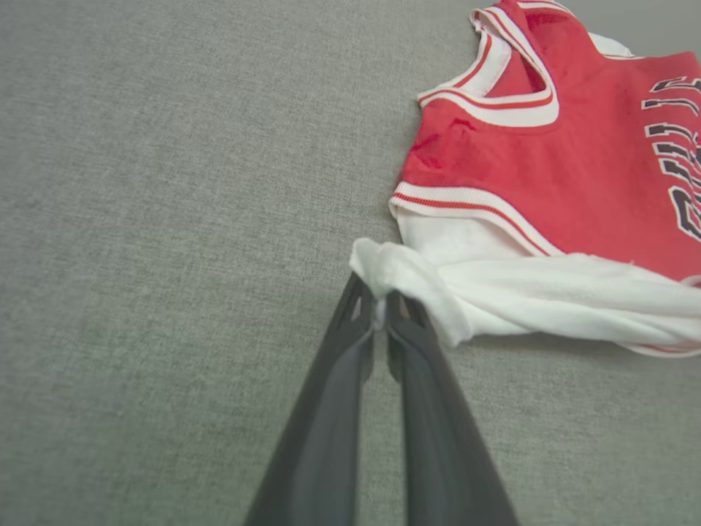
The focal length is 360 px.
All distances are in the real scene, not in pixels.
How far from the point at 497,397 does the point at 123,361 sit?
12.7 centimetres

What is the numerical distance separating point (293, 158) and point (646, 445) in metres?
0.188

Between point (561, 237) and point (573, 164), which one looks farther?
point (573, 164)

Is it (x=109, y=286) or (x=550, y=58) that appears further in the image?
(x=550, y=58)

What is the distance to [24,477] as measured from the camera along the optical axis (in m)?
0.096

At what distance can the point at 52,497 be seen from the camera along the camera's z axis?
0.096 meters

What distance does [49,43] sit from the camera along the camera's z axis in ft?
0.542

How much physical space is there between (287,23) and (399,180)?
12.7 cm

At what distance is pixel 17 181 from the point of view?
130 millimetres

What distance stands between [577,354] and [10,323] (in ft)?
0.664

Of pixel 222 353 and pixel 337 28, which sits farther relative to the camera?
pixel 337 28

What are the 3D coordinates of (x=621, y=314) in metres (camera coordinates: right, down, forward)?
(0.099, 0.019, 0.123)

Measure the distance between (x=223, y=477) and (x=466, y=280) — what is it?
9.8cm

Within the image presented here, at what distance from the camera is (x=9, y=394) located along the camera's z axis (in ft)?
0.335

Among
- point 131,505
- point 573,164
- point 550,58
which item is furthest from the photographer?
point 550,58

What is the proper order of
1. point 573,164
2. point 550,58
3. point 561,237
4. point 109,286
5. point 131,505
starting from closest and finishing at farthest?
1. point 131,505
2. point 109,286
3. point 561,237
4. point 573,164
5. point 550,58

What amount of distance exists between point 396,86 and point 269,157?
0.297 feet

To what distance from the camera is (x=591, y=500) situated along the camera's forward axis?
0.123 meters

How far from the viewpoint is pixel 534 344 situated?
0.464 ft

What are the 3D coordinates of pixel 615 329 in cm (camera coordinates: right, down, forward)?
(9.7, 2.4, 12.5)

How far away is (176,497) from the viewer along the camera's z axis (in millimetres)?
102

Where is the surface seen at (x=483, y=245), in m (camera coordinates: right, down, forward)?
(0.056, -0.007, 0.148)

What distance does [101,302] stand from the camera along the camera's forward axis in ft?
0.385
